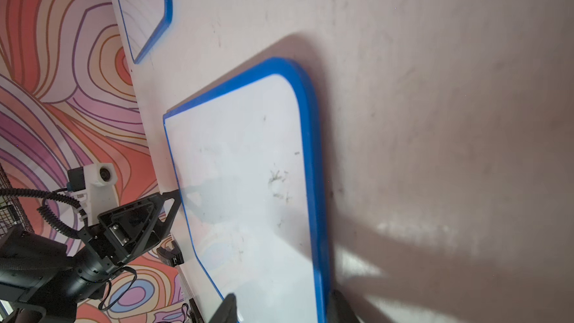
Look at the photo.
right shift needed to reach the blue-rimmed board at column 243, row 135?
nope
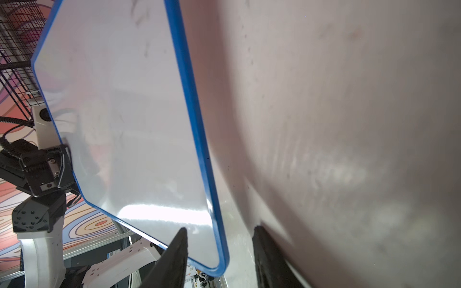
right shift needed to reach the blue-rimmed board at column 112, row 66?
nope
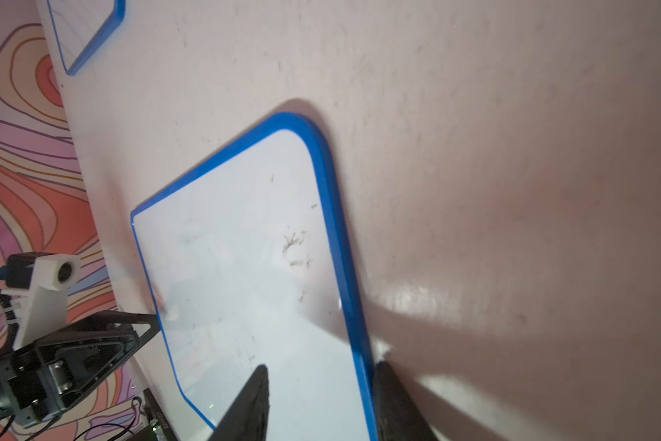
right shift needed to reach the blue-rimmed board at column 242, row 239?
nope
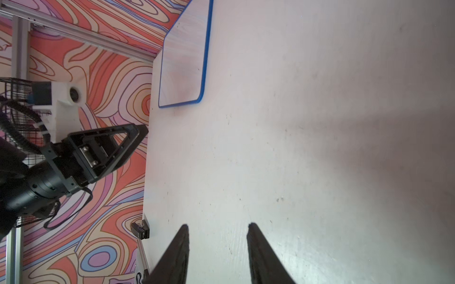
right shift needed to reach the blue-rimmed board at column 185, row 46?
nope
